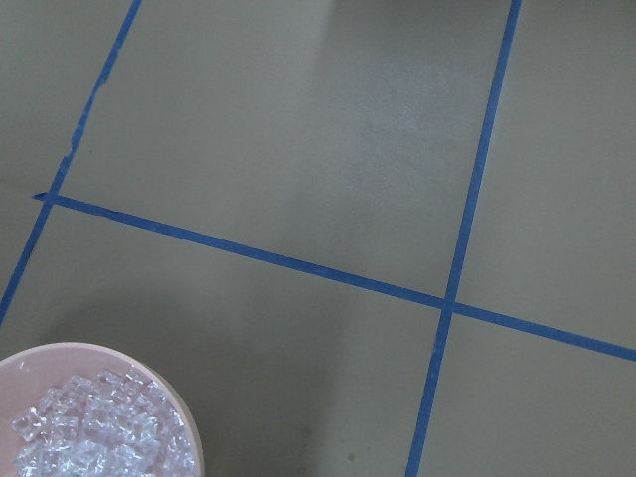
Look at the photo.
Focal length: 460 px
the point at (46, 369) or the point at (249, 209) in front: point at (46, 369)
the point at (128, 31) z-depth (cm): 50.3
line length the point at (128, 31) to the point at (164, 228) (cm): 23.1
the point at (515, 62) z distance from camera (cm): 48.1
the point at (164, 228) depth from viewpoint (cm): 44.9
